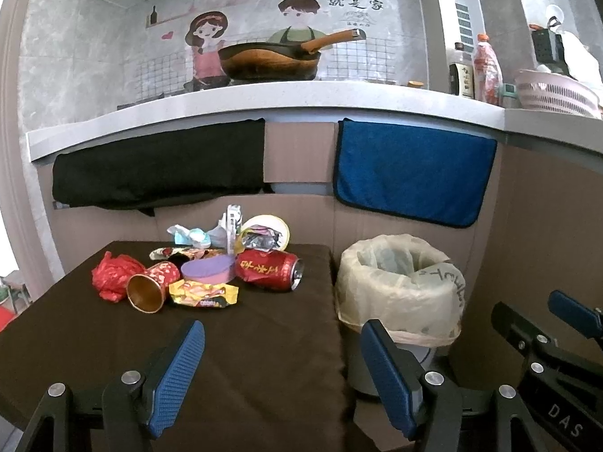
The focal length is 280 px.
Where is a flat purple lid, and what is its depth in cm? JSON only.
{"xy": [209, 269], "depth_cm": 47.0}
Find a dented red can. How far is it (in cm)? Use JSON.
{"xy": [269, 269], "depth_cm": 44.5}
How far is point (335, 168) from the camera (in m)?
0.543
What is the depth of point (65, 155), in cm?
59.3
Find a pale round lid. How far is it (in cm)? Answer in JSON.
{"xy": [274, 224], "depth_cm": 59.2}
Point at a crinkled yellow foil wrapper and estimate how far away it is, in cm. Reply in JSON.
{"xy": [204, 295], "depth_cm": 41.3}
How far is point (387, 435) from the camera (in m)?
0.424
